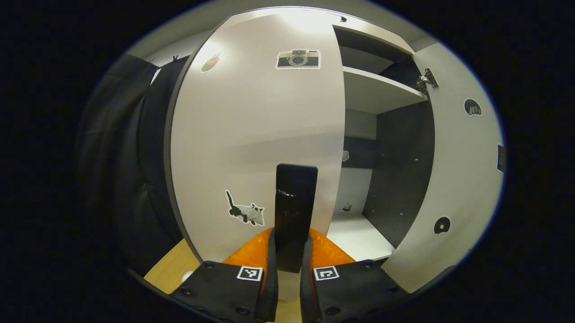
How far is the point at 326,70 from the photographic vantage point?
0.121 meters

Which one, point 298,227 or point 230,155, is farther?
point 230,155

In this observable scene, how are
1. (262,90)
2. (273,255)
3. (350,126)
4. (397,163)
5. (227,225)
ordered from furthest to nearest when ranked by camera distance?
(350,126) → (397,163) → (227,225) → (262,90) → (273,255)

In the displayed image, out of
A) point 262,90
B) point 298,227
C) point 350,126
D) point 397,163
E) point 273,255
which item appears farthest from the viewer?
point 350,126

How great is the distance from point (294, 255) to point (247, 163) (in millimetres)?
114

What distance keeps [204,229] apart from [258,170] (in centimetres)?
14.4

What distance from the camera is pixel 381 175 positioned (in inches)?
15.70

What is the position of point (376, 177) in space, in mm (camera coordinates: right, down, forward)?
(306, 57, 425)

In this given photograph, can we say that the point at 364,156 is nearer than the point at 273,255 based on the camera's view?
No

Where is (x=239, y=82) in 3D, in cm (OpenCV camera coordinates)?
(-5.4, -10.3, 13.2)

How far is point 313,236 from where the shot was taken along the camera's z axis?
0.371 feet

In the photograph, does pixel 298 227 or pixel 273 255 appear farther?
pixel 298 227

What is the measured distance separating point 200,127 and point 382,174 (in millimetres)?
491

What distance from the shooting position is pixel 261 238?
0.356 feet

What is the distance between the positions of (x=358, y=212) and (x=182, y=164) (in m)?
0.578

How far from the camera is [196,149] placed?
5.83 inches

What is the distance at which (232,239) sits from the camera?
6.60 inches

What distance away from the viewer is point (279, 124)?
135 mm

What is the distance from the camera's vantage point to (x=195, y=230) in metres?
0.174

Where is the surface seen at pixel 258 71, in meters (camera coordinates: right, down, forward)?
(-0.032, -0.118, 0.128)

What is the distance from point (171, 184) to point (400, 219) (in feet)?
1.639

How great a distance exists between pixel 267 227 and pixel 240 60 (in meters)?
0.236

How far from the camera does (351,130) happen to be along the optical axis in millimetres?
422
